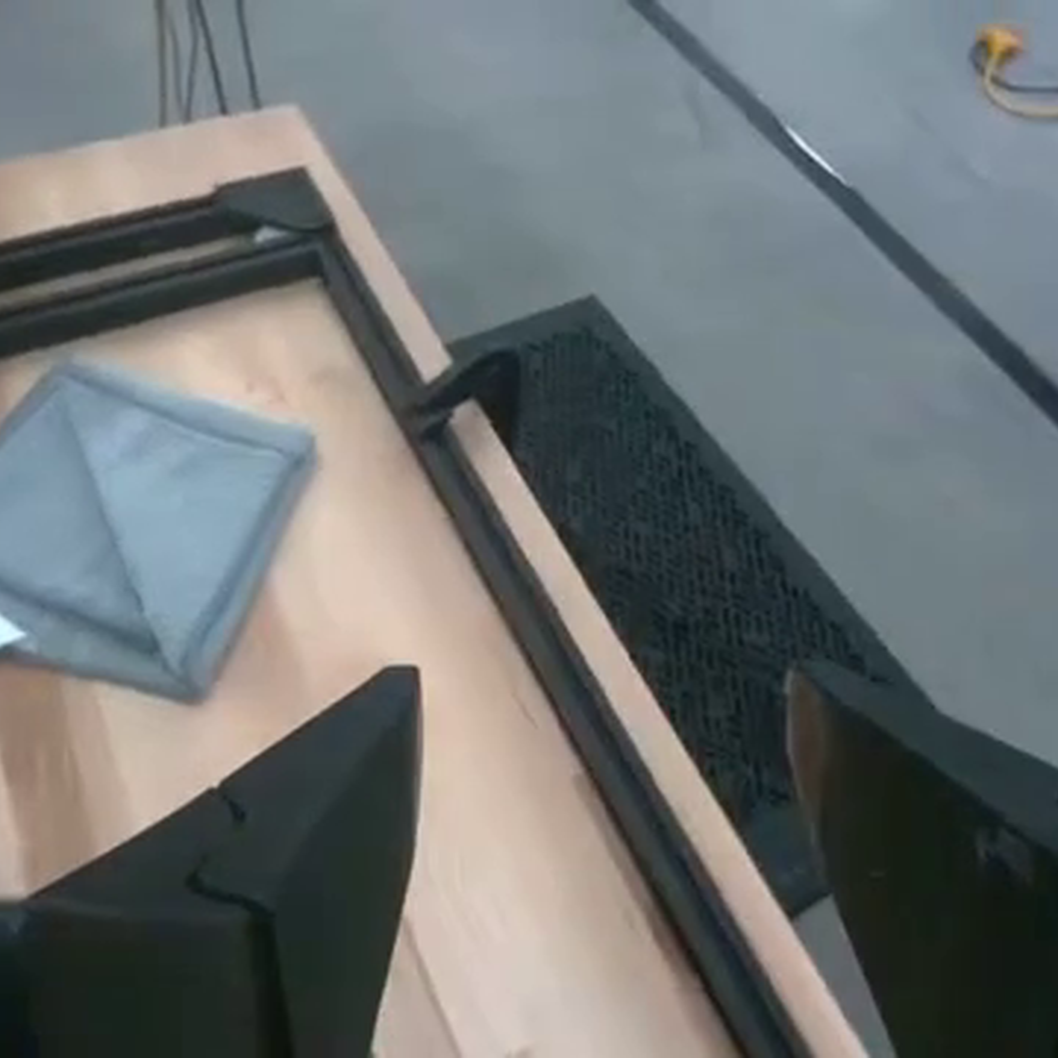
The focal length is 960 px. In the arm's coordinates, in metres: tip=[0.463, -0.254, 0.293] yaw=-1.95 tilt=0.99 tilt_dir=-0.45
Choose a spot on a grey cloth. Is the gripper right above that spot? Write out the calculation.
Grey cloth: at (95, 530)
Going straight down, the gripper lands at: (458, 1055)
Gap right in the picture ≈ -0.182 m
Gap up in the picture ≈ 0.219 m
Picture right, in the arm's axes = (cos(yaw), sin(yaw)) = (cos(-1.95), sin(-1.95)) = (-0.370, -0.929)
Picture up, in the arm's axes = (-sin(yaw), cos(yaw)) = (0.929, -0.370)
Move = gap right * picture right + gap up * picture up = -0.182 * (-0.370, -0.929) + 0.219 * (0.929, -0.370) = (0.271, 0.088) m
Goal = tip + move = (0.463, -0.254) + (0.271, 0.088) = (0.734, -0.166) m
Length of the move = sqrt(0.271^2 + 0.088^2) = 0.285 m
Lined up (within 0.02 m)? 0.285 >= 0.02, so no
